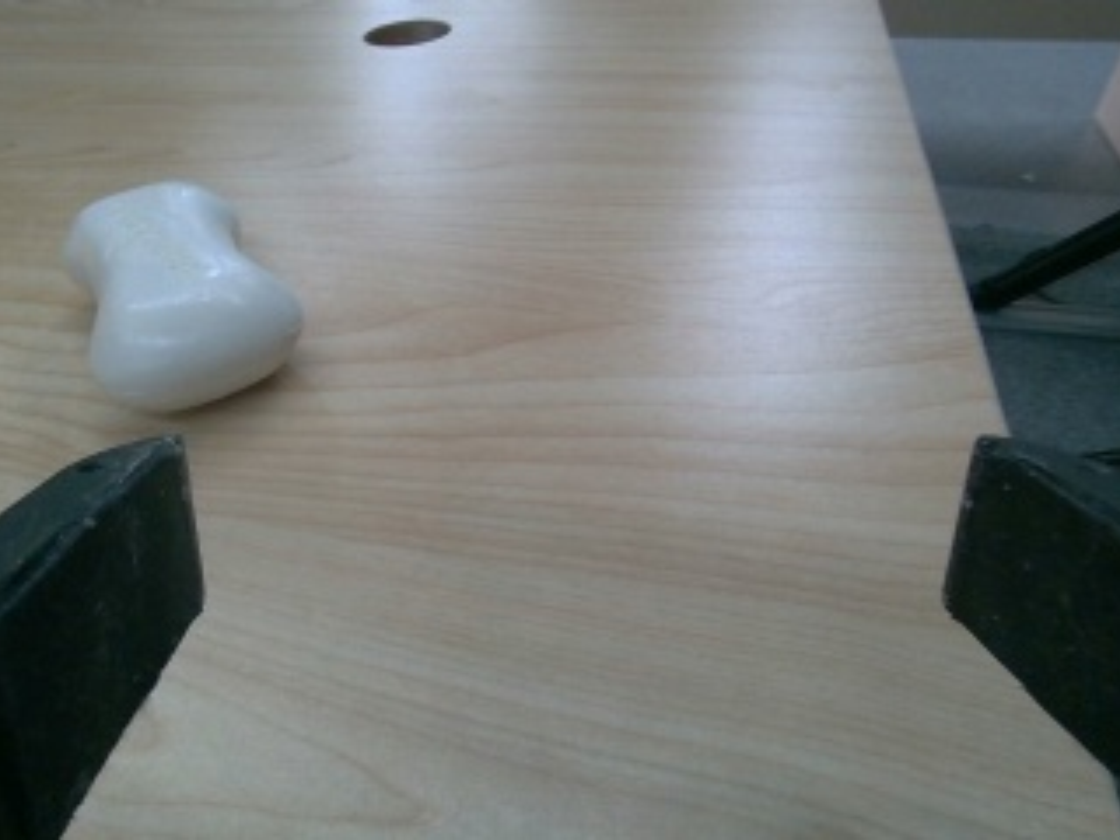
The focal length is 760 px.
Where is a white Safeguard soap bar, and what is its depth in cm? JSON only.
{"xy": [197, 323], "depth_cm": 17.8}
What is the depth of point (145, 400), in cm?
17.9
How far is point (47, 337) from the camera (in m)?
0.226
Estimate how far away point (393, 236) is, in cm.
25.4
